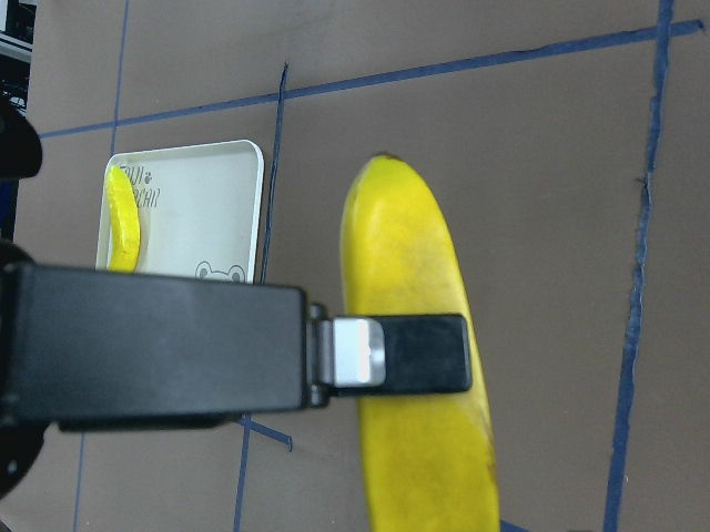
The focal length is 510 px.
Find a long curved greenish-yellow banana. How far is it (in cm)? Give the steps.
Location: (119, 191)
Endpoints: (110, 219), (137, 218)
Apparent span = √((137 - 110)² + (219 - 218)²) = 27 px
Actual span ≈ 4.0 cm
Depth = focal length · actual span / apparent span = 510 · 4.0 / 27 = 75.6 cm
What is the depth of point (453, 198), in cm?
47.0
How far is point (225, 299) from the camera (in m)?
0.129
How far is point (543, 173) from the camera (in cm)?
42.1
